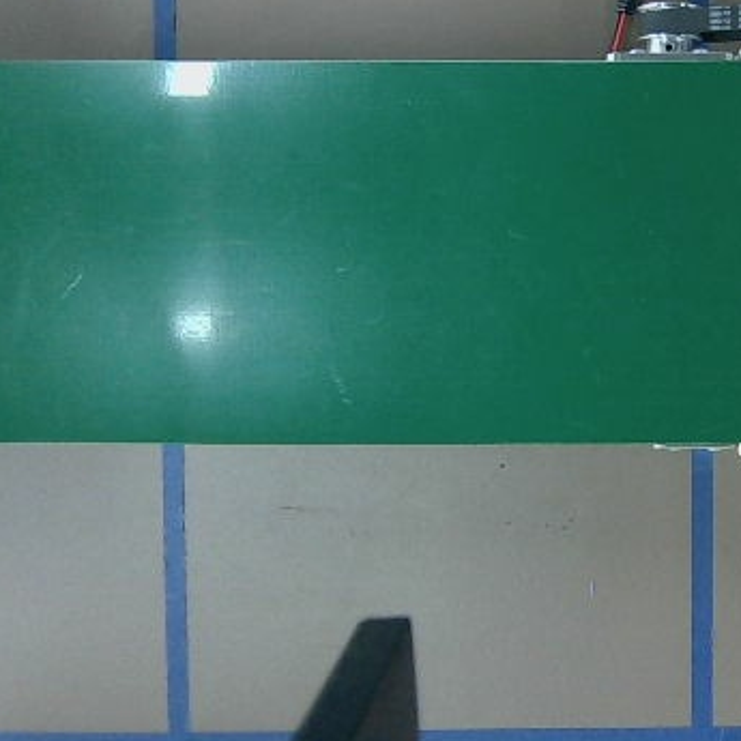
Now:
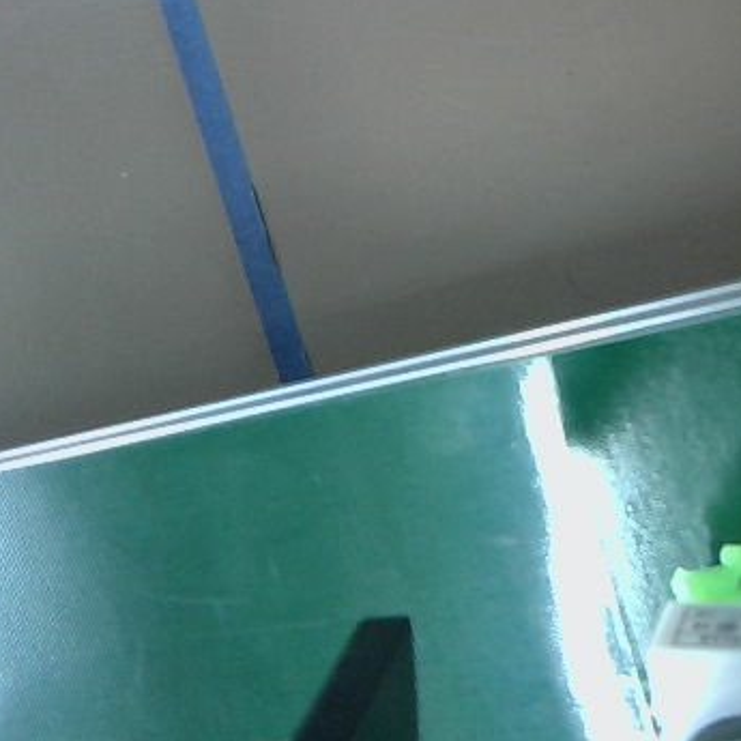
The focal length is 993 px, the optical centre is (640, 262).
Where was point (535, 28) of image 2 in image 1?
out of view
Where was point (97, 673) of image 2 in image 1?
[27, 193]
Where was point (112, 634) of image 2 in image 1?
[46, 172]
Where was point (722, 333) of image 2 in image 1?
[419, 76]
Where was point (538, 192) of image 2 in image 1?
[342, 31]
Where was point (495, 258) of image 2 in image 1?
[307, 60]
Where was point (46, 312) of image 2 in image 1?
[8, 24]
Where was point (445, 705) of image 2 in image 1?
[232, 236]
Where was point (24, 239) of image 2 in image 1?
out of view
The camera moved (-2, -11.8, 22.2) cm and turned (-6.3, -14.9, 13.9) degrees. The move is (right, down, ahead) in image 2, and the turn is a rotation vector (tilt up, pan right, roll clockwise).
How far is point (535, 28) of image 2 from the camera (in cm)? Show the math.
Match in image 1: out of view, so can't triangulate
Depth ≈ 23.7 cm
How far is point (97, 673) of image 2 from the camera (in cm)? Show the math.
Match in image 1: (27, 193)
Lens distortion: small
With the camera's turn undone = (27, 193) rotated by (6.3, 14.9, -13.9) degrees = (325, 202)
Parallax in y = 202 − 673 = -471 px
Pixels from centre = 202 − 262 = -60 px
Depth = (focal length × move down − pixels from centre × move ahead) / parallax = (993 × (-11.8) − (-60) × 22.2) / (-471) = (-11717.4 − (-1332)) / (-471) = -10385.4 / (-471) = 22.0 cm
